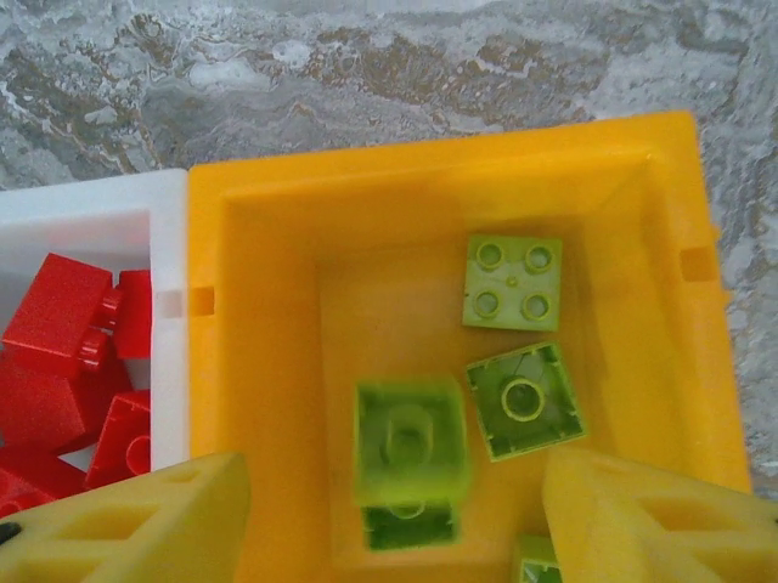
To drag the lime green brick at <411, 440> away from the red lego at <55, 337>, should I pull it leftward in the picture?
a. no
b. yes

a. no

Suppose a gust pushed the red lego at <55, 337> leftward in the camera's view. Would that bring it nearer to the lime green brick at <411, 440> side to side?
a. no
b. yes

a. no

